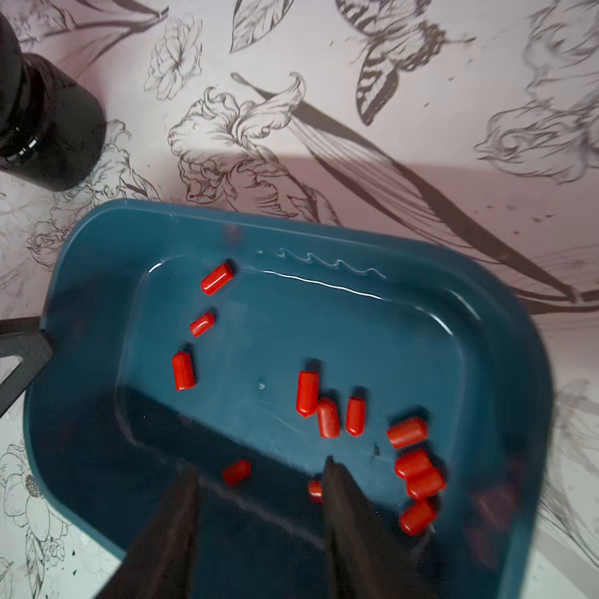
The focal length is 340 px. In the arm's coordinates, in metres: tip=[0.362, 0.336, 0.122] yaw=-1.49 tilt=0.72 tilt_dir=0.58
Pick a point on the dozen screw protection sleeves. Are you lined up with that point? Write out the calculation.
Dozen screw protection sleeves: at (329, 417)
Spot straight below the gripper: (334, 420)
Offset right in the image: about -0.003 m
Offset up in the image: about 0.002 m
Image right, in the arm's axes = (cos(yaw), sin(yaw)) = (cos(-1.49), sin(-1.49)) = (0.081, -0.997)
Image up, in the arm's axes = (-sin(yaw), cos(yaw)) = (0.997, 0.081)
Move = offset right * image right + offset up * image up = -0.003 * (0.081, -0.997) + 0.002 * (0.997, 0.081) = (0.002, 0.003) m
Target = tip + move = (0.362, 0.336) + (0.002, 0.003) = (0.364, 0.339) m
Length of the move = sqrt(0.002^2 + 0.003^2) = 0.004 m
Lined up (within 0.02 m)? 0.004 < 0.02, so yes
